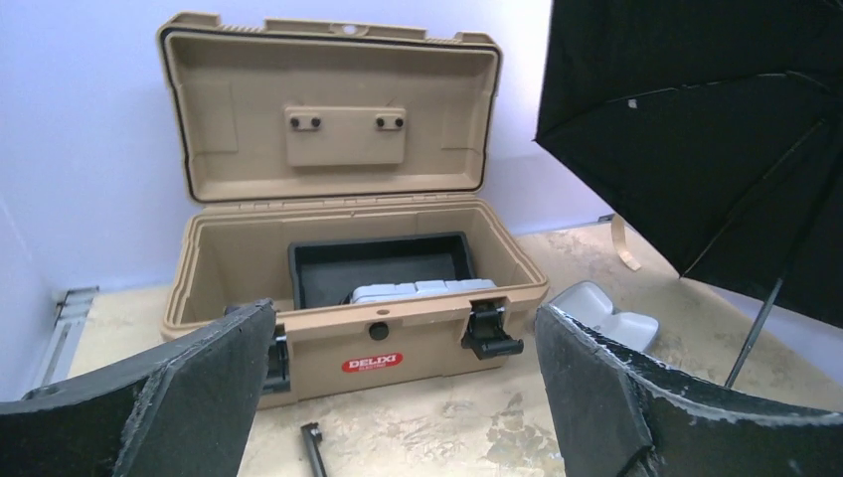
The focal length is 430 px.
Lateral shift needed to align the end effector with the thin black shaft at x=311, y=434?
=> left 12.8 centimeters
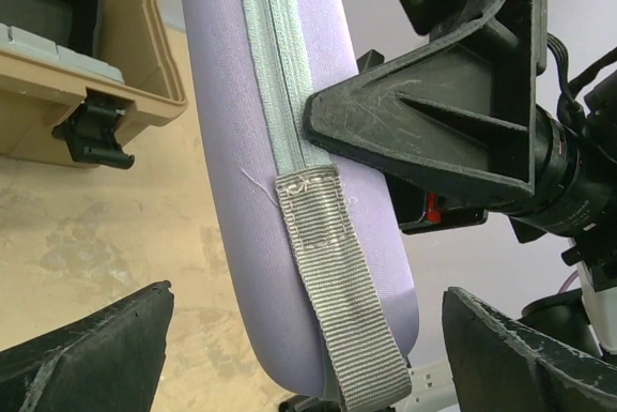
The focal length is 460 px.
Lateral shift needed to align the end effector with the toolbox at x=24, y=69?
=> left 24.5 centimeters
